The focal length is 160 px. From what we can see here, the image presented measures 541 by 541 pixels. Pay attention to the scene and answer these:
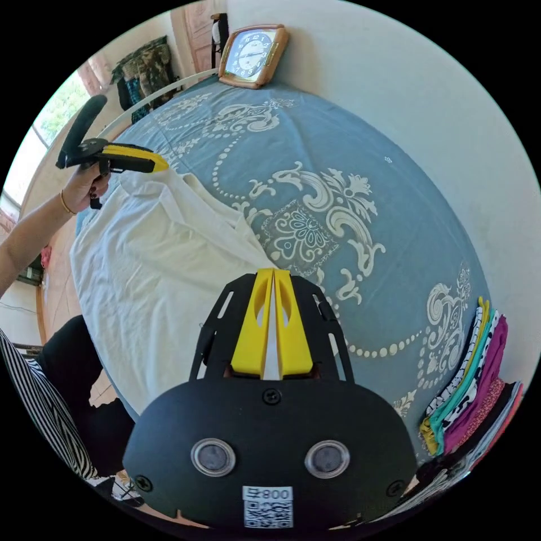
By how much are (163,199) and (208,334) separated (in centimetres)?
33.7

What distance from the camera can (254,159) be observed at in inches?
11.59

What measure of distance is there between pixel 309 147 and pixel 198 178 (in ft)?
0.889

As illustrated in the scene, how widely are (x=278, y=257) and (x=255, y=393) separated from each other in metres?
0.222

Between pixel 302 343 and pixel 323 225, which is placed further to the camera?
pixel 323 225

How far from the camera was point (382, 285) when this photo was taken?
242 millimetres

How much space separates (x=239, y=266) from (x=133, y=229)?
0.263 m

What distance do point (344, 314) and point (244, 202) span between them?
0.265 meters

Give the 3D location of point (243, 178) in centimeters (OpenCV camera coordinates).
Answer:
(-5.6, -20.1, 28.5)

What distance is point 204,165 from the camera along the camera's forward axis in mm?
296

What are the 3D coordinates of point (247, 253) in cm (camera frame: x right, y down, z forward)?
(-3.6, -3.5, 24.6)

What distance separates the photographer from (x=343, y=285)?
9.64 inches

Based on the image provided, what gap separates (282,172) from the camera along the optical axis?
285mm

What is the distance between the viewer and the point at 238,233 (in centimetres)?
25.1

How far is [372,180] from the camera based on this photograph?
28.0 centimetres

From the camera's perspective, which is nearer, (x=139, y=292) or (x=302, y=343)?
(x=302, y=343)

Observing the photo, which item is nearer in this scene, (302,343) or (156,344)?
(302,343)

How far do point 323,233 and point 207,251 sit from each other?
0.203m

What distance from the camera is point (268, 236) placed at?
26.1cm

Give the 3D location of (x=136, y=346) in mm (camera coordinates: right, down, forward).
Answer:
(-259, 136, 219)

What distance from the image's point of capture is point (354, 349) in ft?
0.734
